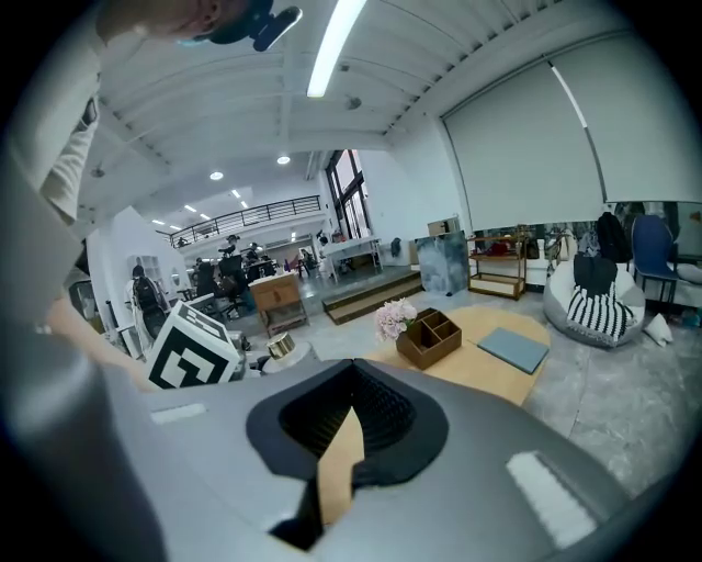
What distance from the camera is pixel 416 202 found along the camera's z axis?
2529 mm

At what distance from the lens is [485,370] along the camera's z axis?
37.5 cm

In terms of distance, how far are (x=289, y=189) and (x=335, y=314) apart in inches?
169.84

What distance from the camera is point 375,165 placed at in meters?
3.093

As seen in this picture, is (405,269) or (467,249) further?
(405,269)

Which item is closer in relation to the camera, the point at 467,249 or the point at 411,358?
the point at 411,358

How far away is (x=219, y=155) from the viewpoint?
5.317ft

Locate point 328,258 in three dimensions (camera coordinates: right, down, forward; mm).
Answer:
(-491, -407, 3264)

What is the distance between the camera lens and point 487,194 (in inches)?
62.51

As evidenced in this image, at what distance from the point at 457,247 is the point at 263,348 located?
103.67 inches

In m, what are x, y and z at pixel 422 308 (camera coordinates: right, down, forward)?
(0.808, 0.349, 1.827)

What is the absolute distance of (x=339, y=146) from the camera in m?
2.230

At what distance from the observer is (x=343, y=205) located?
512.3 cm

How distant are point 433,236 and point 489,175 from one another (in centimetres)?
106.9

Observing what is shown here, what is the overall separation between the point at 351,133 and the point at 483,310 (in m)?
3.060

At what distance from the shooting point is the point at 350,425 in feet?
1.134

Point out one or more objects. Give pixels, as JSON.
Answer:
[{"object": "striped beanbag", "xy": [598, 307]}]

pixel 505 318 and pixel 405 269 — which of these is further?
pixel 405 269
